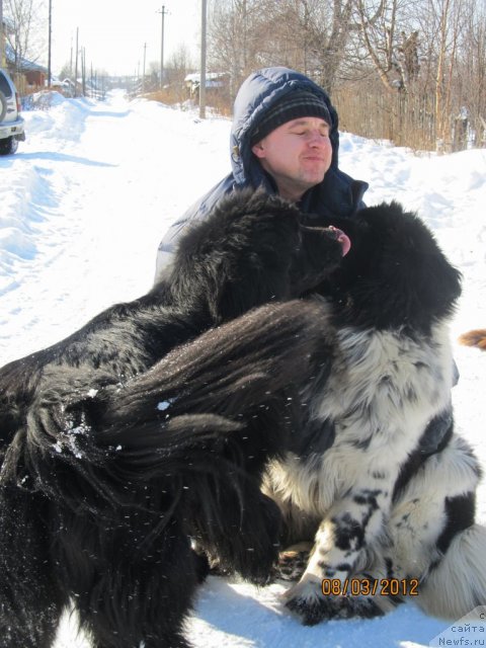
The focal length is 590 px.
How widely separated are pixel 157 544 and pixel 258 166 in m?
1.73

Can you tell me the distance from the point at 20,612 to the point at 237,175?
1.87m

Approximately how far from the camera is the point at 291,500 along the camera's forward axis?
216 cm

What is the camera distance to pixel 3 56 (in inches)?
767

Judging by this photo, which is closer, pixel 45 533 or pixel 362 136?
pixel 45 533

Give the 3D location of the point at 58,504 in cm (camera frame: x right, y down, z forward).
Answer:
(-41, 40, 132)

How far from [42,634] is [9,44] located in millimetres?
32600

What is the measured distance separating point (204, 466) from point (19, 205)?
7499mm

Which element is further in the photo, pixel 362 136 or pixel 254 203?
pixel 362 136

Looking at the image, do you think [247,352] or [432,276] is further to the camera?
[432,276]

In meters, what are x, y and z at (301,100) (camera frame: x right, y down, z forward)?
(0.24, -0.92, 2.46)

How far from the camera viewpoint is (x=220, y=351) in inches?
56.1

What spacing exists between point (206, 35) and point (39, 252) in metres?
17.7

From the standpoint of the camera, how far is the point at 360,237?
217cm

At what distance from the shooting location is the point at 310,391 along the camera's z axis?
1994mm

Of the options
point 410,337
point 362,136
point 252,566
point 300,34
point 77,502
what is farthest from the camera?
point 300,34

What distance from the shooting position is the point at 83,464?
129cm

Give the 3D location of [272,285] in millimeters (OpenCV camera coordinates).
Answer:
(96, -126, 1917)

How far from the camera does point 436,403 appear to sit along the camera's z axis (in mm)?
1974

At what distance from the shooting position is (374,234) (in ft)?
6.99

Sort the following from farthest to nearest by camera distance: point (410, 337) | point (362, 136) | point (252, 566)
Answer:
point (362, 136) > point (410, 337) > point (252, 566)

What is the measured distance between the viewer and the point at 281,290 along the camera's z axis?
76.4 inches

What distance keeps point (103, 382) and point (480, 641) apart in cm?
133
